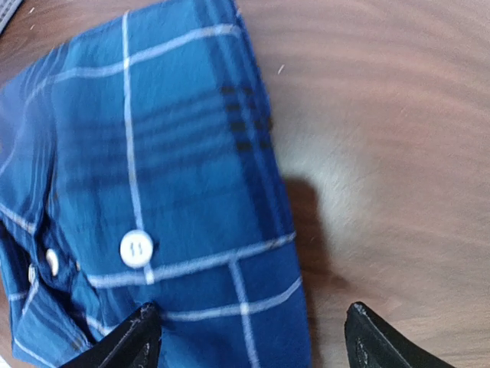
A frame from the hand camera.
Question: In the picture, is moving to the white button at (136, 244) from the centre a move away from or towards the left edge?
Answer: Towards

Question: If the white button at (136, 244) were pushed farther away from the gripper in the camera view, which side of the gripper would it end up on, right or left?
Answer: Left

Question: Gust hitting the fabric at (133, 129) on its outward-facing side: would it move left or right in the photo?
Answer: Right

